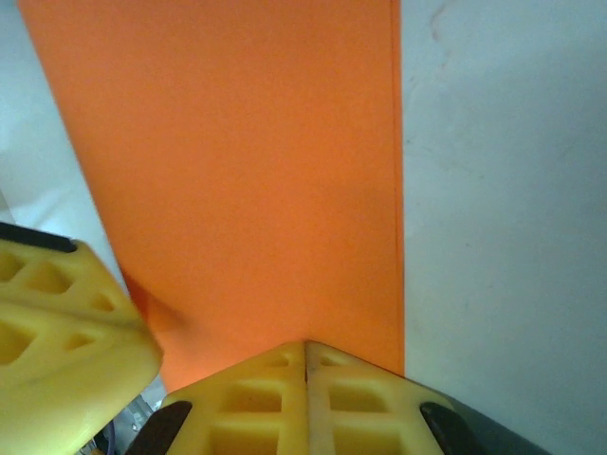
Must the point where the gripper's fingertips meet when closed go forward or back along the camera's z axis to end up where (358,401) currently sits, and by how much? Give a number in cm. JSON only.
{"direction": "back", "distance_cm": 2.1}

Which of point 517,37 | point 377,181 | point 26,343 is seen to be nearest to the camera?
point 517,37

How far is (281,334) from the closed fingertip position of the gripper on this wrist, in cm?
1.0

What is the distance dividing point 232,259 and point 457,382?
0.198 ft

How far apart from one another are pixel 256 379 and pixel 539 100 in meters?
0.06

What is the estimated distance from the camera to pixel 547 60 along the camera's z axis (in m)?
0.04

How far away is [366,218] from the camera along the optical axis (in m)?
0.06

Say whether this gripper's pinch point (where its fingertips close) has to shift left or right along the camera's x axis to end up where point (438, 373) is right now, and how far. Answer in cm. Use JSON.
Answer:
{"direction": "right", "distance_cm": 2.3}

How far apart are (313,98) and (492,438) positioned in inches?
2.54

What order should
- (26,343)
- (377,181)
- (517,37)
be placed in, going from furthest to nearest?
(26,343)
(377,181)
(517,37)

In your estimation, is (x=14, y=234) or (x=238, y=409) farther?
(x=14, y=234)

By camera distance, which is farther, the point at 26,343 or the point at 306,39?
the point at 26,343

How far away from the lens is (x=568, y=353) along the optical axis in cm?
4.8

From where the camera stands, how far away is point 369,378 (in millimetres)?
72

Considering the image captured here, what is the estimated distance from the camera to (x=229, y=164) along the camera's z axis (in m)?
0.08

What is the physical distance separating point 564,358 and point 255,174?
61 mm

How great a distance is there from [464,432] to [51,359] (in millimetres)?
80

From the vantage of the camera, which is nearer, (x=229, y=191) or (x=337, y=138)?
(x=337, y=138)

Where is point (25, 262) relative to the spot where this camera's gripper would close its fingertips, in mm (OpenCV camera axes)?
(-74, -25, 3)

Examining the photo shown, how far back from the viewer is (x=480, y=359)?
0.191 ft

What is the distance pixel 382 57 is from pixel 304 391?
0.185ft

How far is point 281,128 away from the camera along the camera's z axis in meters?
0.07

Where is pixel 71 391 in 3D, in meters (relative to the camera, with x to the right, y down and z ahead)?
(-0.050, 0.035, 0.080)

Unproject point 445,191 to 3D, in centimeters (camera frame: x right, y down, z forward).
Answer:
(2.0, -0.5, 5.2)

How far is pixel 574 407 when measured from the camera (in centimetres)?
5.0

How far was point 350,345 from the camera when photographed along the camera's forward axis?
0.08m

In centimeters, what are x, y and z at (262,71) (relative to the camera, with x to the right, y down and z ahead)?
(-0.7, -2.8, 6.7)
